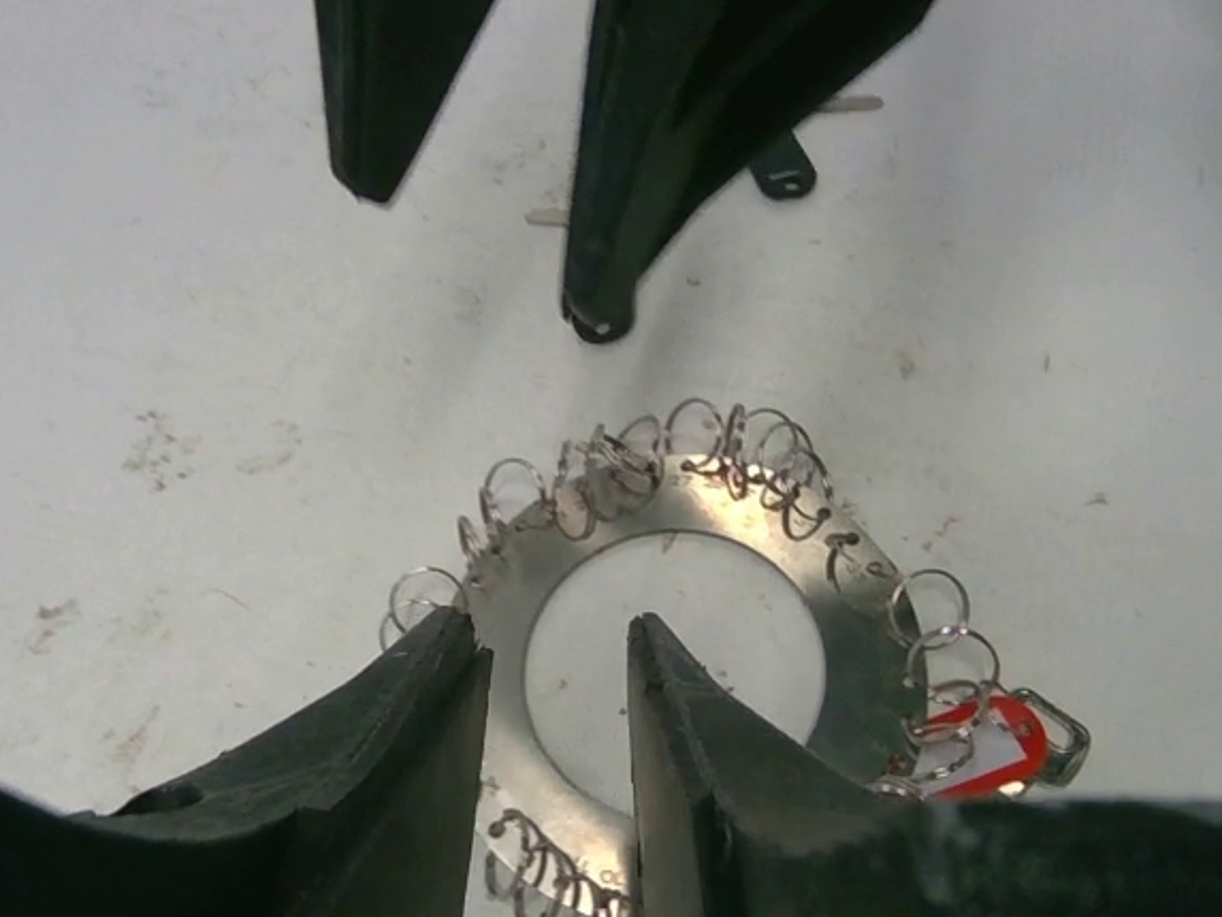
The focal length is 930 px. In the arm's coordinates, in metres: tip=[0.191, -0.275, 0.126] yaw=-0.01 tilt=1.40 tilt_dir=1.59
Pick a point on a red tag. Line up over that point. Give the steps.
Red tag: at (990, 751)
Where the gripper would land: (628, 796)
Offset right in the picture ≈ 0.096 m
Offset up in the picture ≈ 0.008 m
Picture right, in the arm's axes = (cos(yaw), sin(yaw)) = (cos(-0.01), sin(-0.01)) = (1.000, -0.010)
Picture up, in the arm's axes = (-sin(yaw), cos(yaw)) = (0.010, 1.000)
Move = offset right × picture right + offset up × picture up = 0.096 × (1.000, -0.010) + 0.008 × (0.010, 1.000) = (0.096, 0.007) m
Goal = tip + move = (0.191, -0.275) + (0.096, 0.007) = (0.287, -0.268) m
Distance to move = √(0.096² + 0.007²) = 0.096 m
Lined up to begin with (within 0.02 m)? 0.096 ≥ 0.02, so no
